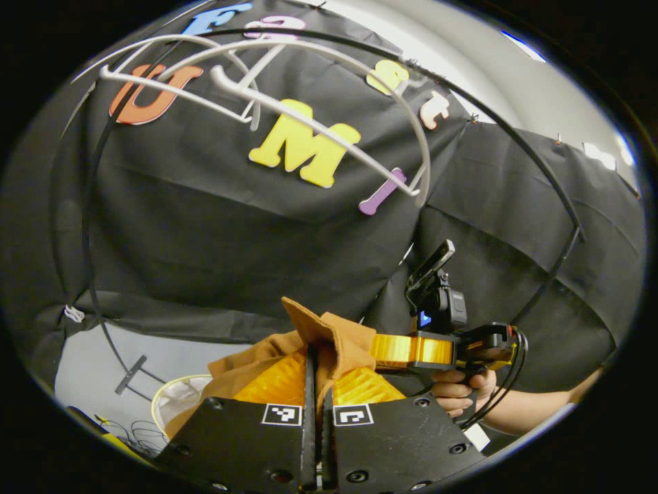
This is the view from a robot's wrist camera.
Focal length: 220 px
**How much distance separates the camera from the surface at column 355, row 215?
(A) 17 in
(B) 34 in**
B

**For the surface at column 174, row 302 and the surface at column 246, row 202, which is farther from the camera?
(A) the surface at column 246, row 202
(B) the surface at column 174, row 302**
B

**What's the as-the-crow-flies distance from the surface at column 174, row 302 to the surface at column 271, row 174?
(A) 14 in
(B) 20 in
(C) 29 in
(D) 9 in**
C

**How far away does the surface at column 261, row 191 sit from the point where this was shot?
(A) 26 in
(B) 52 in
(C) 36 in
(D) 18 in**
A

**Which one is closer to the lens, the surface at column 271, row 174 or the surface at column 362, row 218, in this image?
(A) the surface at column 362, row 218
(B) the surface at column 271, row 174**
B

